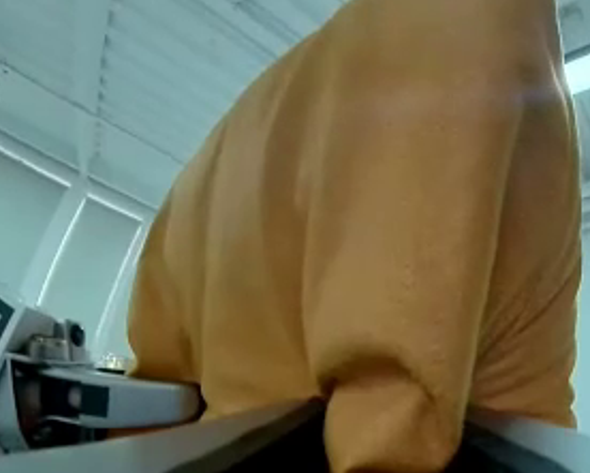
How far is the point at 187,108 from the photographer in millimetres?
2520

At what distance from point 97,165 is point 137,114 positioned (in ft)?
4.634

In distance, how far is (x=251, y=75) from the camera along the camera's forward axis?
2.057 meters

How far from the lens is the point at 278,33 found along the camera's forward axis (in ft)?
5.612

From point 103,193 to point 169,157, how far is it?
149.7 cm

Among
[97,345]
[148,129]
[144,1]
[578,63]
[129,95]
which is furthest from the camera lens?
[97,345]

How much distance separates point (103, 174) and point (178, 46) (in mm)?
2407

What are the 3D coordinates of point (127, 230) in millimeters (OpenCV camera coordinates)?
(-2171, -87, 4139)

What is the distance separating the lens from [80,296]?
3.679 m

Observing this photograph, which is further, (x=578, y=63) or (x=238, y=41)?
(x=238, y=41)

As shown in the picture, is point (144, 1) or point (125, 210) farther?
point (125, 210)

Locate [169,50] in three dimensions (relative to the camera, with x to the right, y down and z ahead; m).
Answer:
(-0.880, -1.224, 2.027)

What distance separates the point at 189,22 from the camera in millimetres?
1796

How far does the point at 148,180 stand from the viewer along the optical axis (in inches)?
153.65

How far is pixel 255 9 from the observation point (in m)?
1.610

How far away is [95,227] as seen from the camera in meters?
3.939

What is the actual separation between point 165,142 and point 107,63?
90.7 centimetres

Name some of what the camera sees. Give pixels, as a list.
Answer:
- pillow (387, 285)
